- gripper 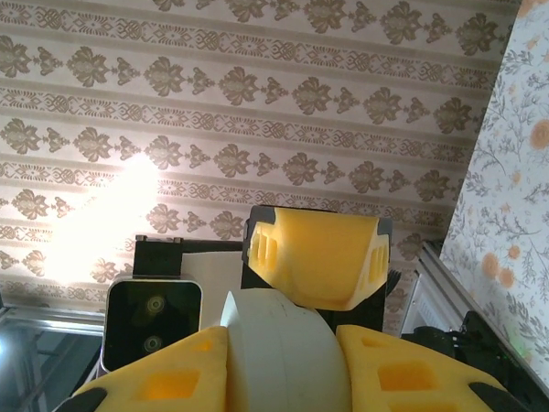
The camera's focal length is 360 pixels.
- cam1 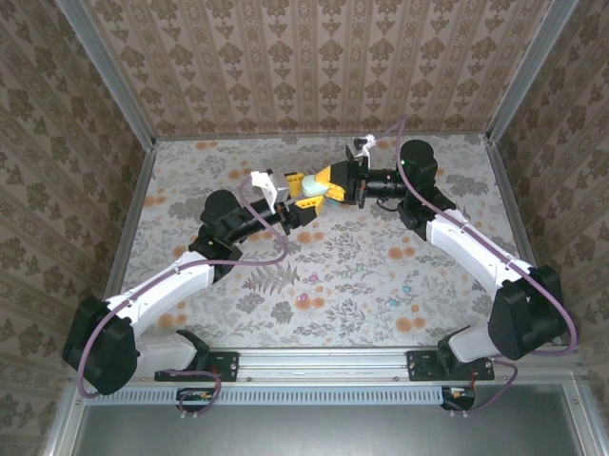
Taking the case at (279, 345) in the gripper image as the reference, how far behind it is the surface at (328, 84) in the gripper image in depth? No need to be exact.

58cm

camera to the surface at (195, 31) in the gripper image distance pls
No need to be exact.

63cm

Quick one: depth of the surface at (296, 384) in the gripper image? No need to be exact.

7cm

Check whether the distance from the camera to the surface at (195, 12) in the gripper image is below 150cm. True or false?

true

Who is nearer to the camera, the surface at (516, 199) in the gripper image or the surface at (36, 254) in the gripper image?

the surface at (516, 199) in the gripper image

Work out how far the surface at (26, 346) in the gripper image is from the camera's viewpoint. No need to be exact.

95cm

